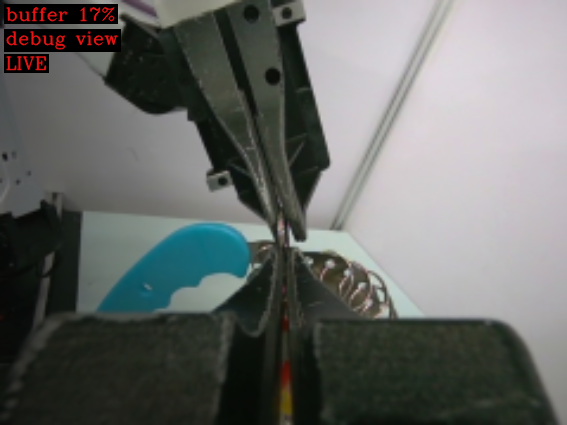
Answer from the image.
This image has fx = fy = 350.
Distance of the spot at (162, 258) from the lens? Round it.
7 inches
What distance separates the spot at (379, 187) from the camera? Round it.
38 inches
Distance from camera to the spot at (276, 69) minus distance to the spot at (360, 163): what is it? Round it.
-33 inches
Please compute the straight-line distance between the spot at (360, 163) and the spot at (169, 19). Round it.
35 inches
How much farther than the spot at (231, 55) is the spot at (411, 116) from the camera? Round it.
29 inches
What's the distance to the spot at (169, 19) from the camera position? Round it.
7 inches
